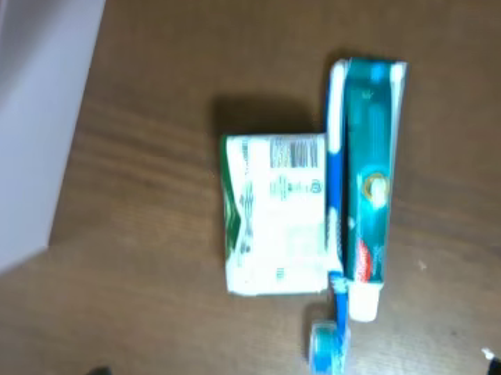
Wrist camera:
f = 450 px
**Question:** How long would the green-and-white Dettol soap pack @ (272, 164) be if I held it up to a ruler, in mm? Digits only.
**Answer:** 85

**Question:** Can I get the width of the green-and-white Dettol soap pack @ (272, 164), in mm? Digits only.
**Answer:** 53

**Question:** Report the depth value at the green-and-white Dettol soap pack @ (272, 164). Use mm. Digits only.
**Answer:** 233

